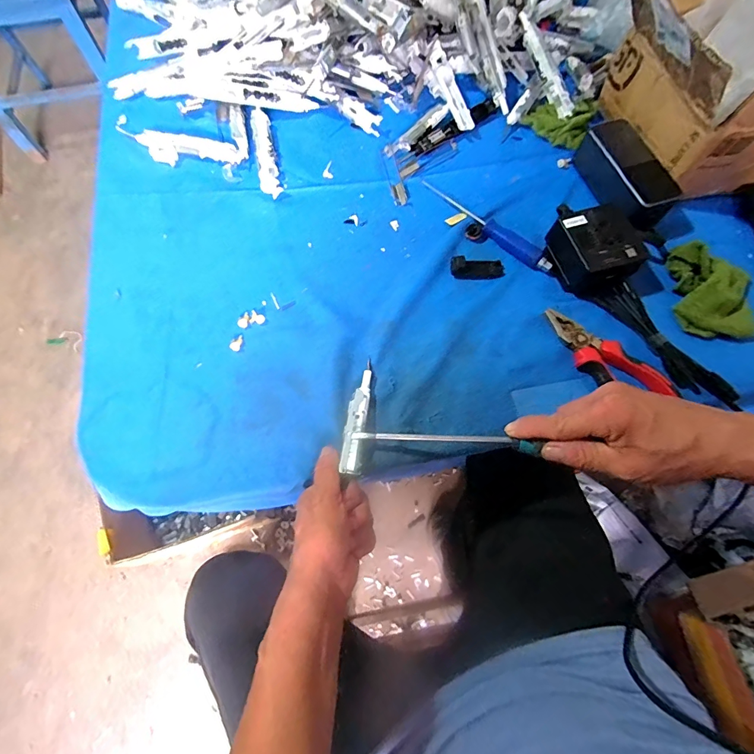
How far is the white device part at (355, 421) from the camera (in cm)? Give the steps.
Edges: (367, 363), (349, 479)
Physical size ≈ 11.3 cm
Size in pixels = √((367 - 349)² + (479 - 363)²) = 117 px
Focal length ≈ 390 px
Depth = focal length × physical size / size in pixels = 390 × 11.3 / 117 = 37.7 cm
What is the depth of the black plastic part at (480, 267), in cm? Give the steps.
Edges: (449, 267), (504, 269)
Physical size ≈ 6.1 cm
Size in pixels = √((504 - 449)² + (269 - 267)²) = 55 px
Depth = focal length × physical size / size in pixels = 390 × 6.1 / 55 = 43.3 cm
